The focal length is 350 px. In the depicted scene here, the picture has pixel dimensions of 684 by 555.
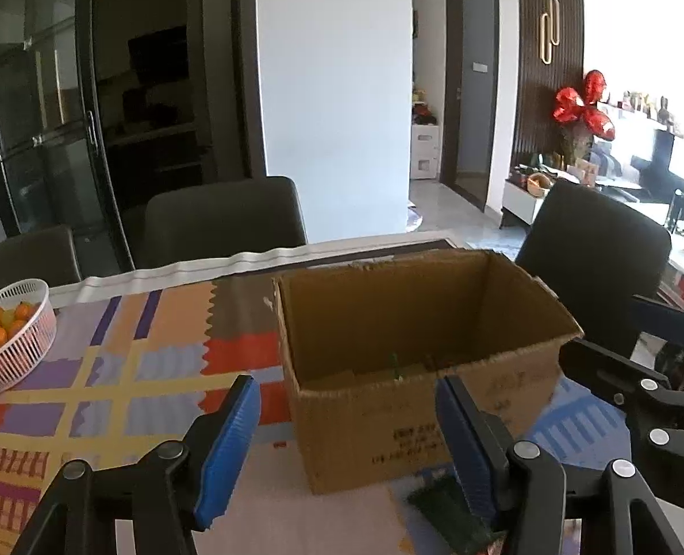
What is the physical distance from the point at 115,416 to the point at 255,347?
209mm

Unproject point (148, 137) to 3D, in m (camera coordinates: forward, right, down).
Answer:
(2.754, -1.804, -1.321)

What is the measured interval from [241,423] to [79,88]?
1681mm

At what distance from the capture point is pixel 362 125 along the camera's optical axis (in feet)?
4.318

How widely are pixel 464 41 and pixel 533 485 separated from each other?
12.539 feet

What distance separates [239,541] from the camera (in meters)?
0.233

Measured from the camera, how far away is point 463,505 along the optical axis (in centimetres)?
24.2

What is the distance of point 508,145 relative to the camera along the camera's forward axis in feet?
7.440

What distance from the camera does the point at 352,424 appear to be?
0.217 metres

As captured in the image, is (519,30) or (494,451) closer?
(494,451)

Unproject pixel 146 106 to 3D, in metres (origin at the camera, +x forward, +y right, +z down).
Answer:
(2.771, -1.897, -1.684)

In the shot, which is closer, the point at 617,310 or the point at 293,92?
the point at 617,310

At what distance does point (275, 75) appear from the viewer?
3.745ft

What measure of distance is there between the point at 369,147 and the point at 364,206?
0.852ft

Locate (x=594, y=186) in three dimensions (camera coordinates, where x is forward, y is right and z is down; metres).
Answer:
(2.186, 1.968, -0.739)

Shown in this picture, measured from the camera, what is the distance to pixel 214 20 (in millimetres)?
1103

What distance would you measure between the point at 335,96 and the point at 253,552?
1.370m

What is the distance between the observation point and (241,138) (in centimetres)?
134.8

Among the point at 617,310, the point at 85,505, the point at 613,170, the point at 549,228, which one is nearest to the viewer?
the point at 85,505

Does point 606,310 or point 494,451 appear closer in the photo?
point 494,451

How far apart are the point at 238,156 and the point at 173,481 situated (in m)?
1.513

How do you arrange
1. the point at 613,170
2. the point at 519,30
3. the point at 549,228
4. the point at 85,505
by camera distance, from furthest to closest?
the point at 613,170 > the point at 519,30 > the point at 549,228 > the point at 85,505

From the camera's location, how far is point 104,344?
451 millimetres
